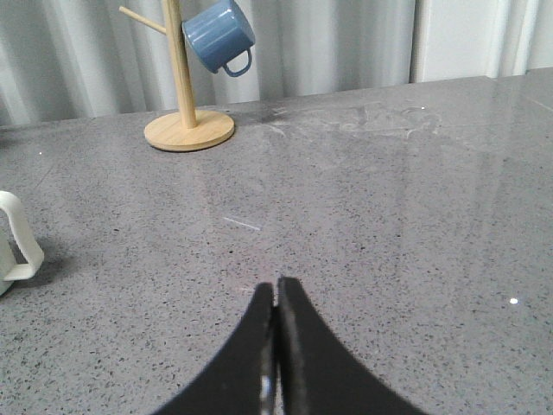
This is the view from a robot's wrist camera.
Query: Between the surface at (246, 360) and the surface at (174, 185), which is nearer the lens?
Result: The surface at (246, 360).
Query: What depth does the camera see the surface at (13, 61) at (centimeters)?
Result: 66.4 cm.
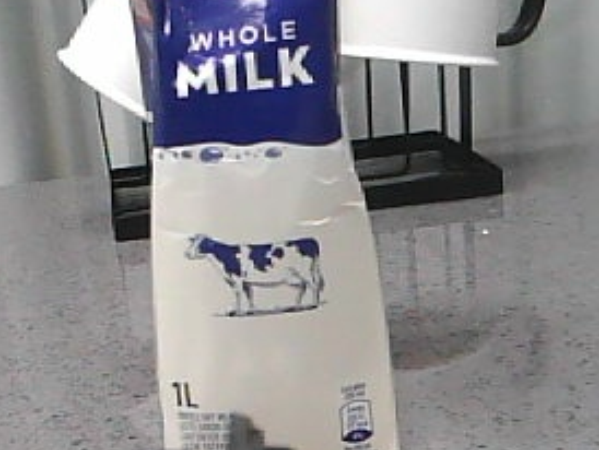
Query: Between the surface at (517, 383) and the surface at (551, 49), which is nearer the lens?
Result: The surface at (517, 383).
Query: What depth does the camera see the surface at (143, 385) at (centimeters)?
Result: 41.5 cm.
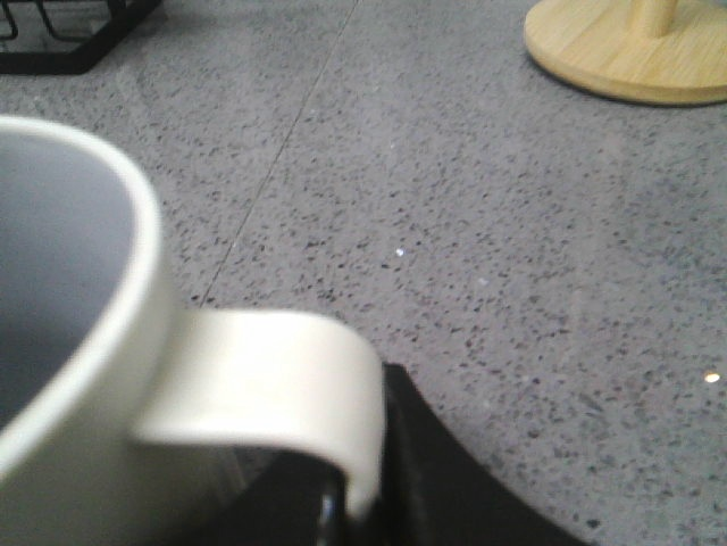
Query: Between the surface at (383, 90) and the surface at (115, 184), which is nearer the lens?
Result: The surface at (115, 184).
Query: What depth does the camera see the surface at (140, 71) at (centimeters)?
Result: 32.9 cm.
